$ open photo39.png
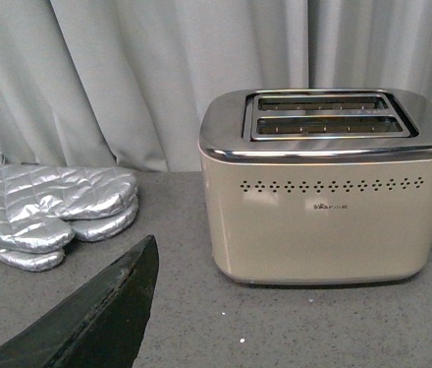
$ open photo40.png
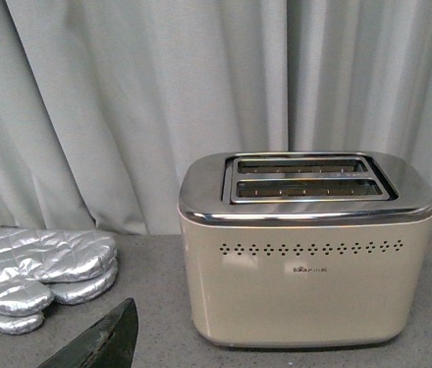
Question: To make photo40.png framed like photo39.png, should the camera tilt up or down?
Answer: down

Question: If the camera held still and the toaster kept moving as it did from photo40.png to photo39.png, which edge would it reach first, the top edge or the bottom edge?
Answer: the top edge

